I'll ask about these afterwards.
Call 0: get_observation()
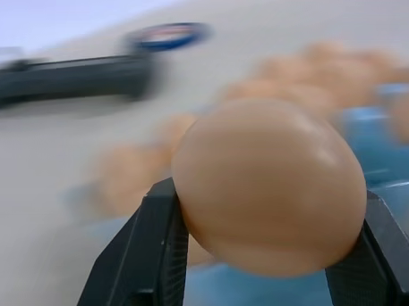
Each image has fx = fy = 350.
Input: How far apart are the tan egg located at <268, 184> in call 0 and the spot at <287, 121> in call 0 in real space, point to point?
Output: Approx. 1.4 cm
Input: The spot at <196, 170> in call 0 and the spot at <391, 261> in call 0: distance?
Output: Approx. 4.1 cm
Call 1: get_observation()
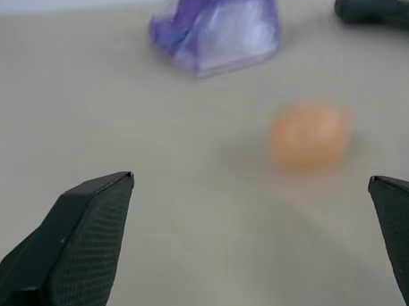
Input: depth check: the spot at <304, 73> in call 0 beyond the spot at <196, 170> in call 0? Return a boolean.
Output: True
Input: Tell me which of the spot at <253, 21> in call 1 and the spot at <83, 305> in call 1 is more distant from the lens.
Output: The spot at <253, 21> in call 1
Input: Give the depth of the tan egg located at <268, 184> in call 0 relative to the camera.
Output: Approx. 6.9 cm
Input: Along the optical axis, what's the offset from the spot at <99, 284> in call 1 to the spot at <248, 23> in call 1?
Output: Approx. 26.0 cm
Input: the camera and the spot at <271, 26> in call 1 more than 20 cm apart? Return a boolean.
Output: True
